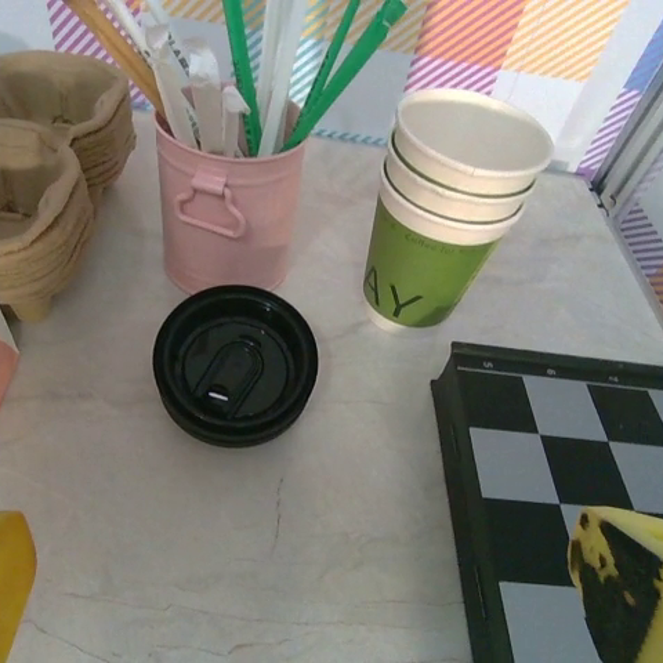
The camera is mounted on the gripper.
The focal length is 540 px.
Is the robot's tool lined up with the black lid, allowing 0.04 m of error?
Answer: no
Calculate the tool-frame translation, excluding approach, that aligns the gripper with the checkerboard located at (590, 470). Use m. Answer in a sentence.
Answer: To line the gripper up with the checkerboard located at (590, 470) in its own frame, it should move 0.154 m to the right and 0.117 m down.
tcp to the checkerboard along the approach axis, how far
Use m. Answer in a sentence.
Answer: The approach depth from the fingertips to the checkerboard is about 0.155 m.
